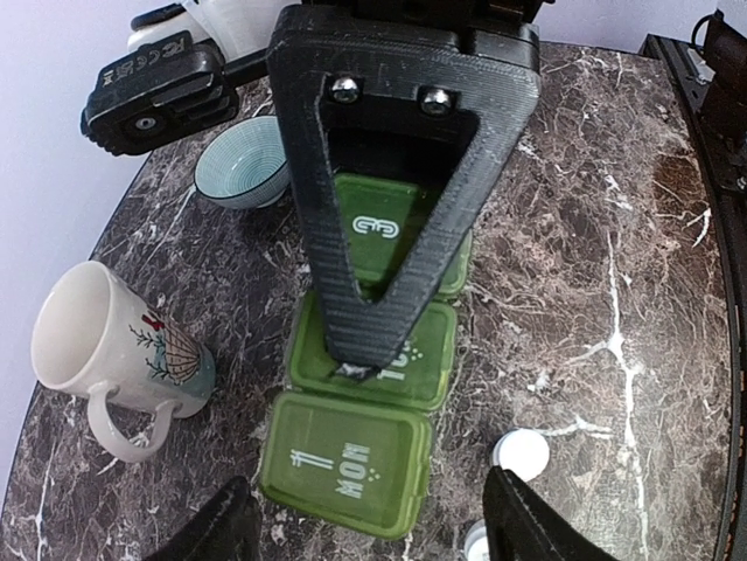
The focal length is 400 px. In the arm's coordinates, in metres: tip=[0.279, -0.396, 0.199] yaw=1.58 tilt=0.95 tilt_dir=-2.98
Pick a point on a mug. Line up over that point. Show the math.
Mug: pixel (105, 350)
Where the gripper would land: (373, 494)
Error right in the image: about -0.171 m
Error up in the image: about 0.068 m
Image right, in the arm's axes = (cos(yaw), sin(yaw)) = (cos(1.58), sin(1.58)) = (-0.009, 1.000)
Image up, in the arm's axes = (-sin(yaw), cos(yaw)) = (-1.000, -0.009)
Move = error right * image right + error up * image up = -0.171 * (-0.009, 1.000) + 0.068 * (-1.000, -0.009) = (-0.066, -0.172) m
Target = tip + move = (0.279, -0.396) + (-0.066, -0.172) = (0.213, -0.568) m
Distance to move = sqrt((-0.066)^2 + (-0.172)^2) = 0.184 m
Lined up already (within 0.02 m)? 0.184 >= 0.02, so no
